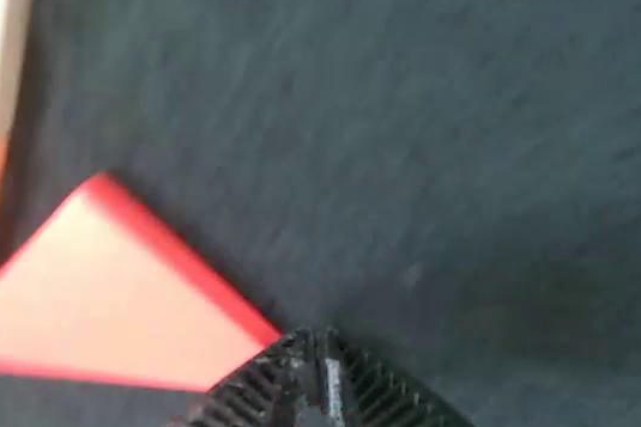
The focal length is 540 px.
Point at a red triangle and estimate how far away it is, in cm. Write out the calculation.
Location: (103, 299)
Edges: (20, 250), (167, 388)
Size in the image = sqrt((167 - 20)^2 + (388 - 250)^2) = 202 px
Real size ≈ 4.6 cm
Distance from the camera = focal length * real size / size in the image = 540 * 4.6 / 202 = 12.3 cm
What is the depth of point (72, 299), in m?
0.12
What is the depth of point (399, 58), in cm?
9.3
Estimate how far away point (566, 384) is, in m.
0.13
